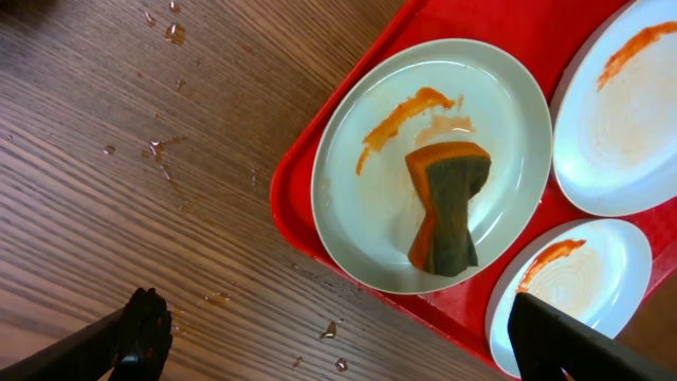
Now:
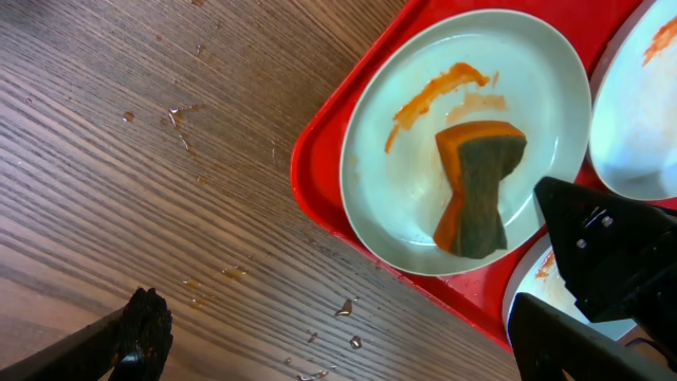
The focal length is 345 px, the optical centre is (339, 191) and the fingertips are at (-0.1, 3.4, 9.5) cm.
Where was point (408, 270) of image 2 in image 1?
[387, 290]
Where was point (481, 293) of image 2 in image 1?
[464, 311]
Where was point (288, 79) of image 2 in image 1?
[266, 111]
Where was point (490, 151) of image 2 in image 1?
[456, 172]
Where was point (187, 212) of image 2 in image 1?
[169, 240]
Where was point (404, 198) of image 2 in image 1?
[377, 218]
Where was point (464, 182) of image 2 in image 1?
[434, 201]
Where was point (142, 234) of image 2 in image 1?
[123, 264]
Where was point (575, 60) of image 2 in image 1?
[534, 86]
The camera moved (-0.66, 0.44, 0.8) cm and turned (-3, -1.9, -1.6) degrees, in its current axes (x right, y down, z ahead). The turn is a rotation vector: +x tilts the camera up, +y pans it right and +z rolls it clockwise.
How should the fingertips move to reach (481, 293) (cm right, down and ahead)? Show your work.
In image 1: (464, 311)
Lens distortion: small
Without the rotation = (464, 311) rotated by (3, 1.9, 1.6) degrees = (472, 296)
Disparity in x = 472 − 481 = -9 px, too small to triangulate
Estimated depth ≈ 31.2 cm
Right of the camera ≈ 13.0 cm
Down from the camera ≈ 9.3 cm
Offset = (right, down, depth) − fingertips = (13.0, 9.3, 31.2) − (-0.1, 3.4, 9.5) = (13.1, 5.9, 21.7) cm
Between the fingers? no
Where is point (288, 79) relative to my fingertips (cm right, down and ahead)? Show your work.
In image 1: (266, 111)
Lens distortion: small
Without the rotation = (266, 111) rotated by (3, 1.9, 1.6) degrees = (279, 90)
Disparity in y = 90 − 79 = 11 px
Pixels from centre = 90 − 191 = -101 px
Depth = (focal length × move down − pixels from centre × move ahead) / disparity = (345 × 0.44 − (-101) × 0.8) / 11 = (151.8 − (-80.8)) / 11 = 232.6 / 11 = 21.1 cm
Right of the camera = (x − centre x) × depth / focal length = (288 − 339) × 21.1 / 345 = -3.1 cm
Down from the camera = (y − centre y) × depth / focal length = (79 − 191) × 21.1 / 345 = -6.8 cm
Offset = (right, down, depth) − fingertips = (-3.1, -6.8, 21.1) − (-0.1, 3.4, 9.5) = (-3.0, -10.2, 11.6) cm
Between the fingers? no
